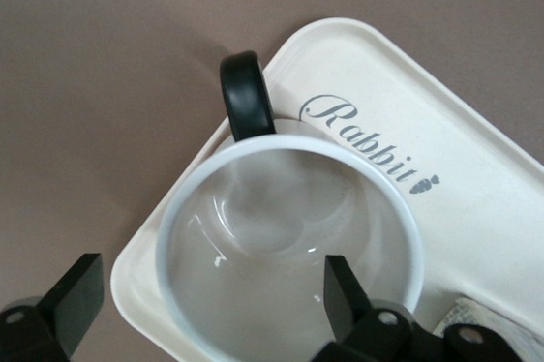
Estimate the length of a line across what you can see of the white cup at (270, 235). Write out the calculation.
Real span ≈ 9.1 cm
Opposite edges: (182, 331), (349, 151)
Span in the image = √((349 − 182)² + (331 − 151)²) = 246 px
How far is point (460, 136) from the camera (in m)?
0.204
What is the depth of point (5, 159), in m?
0.231
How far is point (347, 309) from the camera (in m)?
0.117
